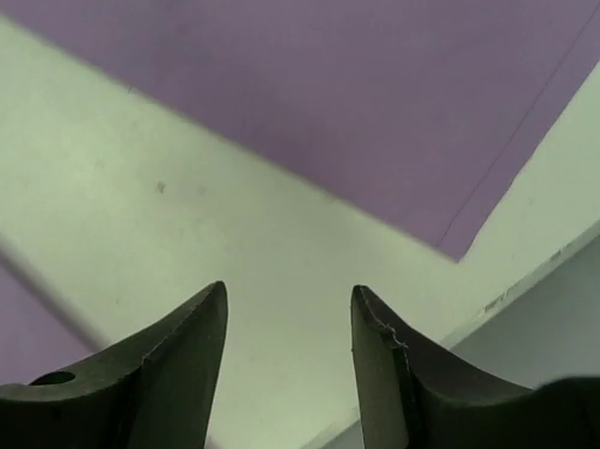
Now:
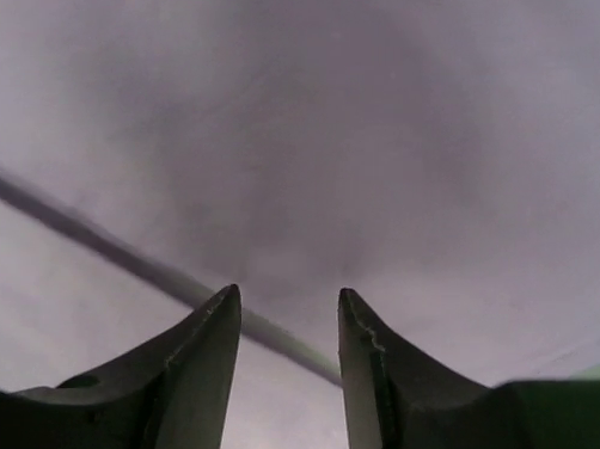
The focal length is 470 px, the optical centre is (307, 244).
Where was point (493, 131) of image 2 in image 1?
[269, 282]
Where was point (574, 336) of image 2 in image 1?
[345, 411]
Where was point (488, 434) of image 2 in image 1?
on the gripper
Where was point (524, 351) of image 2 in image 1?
[317, 422]
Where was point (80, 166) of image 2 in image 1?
[61, 287]
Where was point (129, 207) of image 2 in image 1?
[82, 311]
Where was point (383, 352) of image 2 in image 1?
on the gripper
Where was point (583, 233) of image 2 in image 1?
[329, 339]
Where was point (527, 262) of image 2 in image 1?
[303, 356]
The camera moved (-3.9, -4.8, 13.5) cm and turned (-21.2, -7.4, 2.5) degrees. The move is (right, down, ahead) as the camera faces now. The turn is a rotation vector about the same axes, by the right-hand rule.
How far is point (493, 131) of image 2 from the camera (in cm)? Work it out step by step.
In image 1: (269, 282)
Lens distortion: small
Without the rotation = (269, 282) rotated by (21.2, 7.4, -2.5) degrees = (328, 104)
Parallax in x = 328 - 493 = -165 px
Pixels from centre = 328 - 307 = 21 px
Depth = (focal length * move right - pixels from centre * move ahead) / parallax = (470 * (-3.9) - 21 * 13.5) / (-165) = (-1833 - 283.5) / (-165) = -2116.5 / (-165) = 12.8 cm
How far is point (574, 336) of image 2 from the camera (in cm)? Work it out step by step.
In image 1: (345, 411)
Lens distortion: small
Without the rotation = (345, 411) rotated by (21.2, 7.4, -2.5) degrees = (407, 229)
Parallax in x = 407 - 574 = -167 px
Pixels from centre = 407 - 307 = 100 px
Depth = (focal length * move right - pixels from centre * move ahead) / parallax = (470 * (-3.9) - 100 * 13.5) / (-167) = (-1833 - 1350) / (-167) = -3183 / (-167) = 19.1 cm
